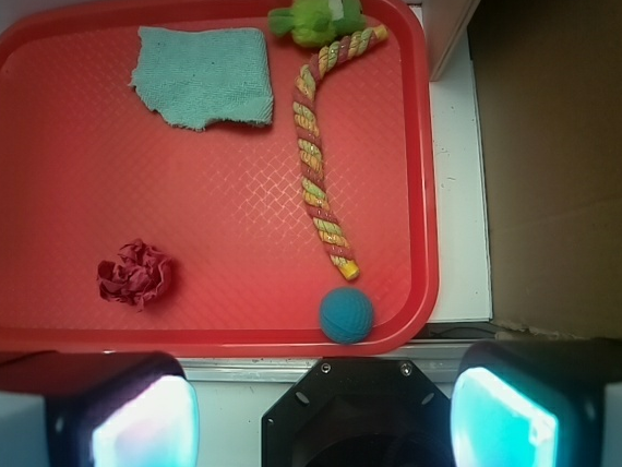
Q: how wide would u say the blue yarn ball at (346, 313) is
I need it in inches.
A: 1.5
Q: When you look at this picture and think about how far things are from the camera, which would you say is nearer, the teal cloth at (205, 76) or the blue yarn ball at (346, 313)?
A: blue yarn ball
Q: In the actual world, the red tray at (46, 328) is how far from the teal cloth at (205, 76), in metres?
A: 0.249
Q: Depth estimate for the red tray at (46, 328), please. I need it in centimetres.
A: 28.7
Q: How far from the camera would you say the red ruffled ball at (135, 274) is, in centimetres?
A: 26.3
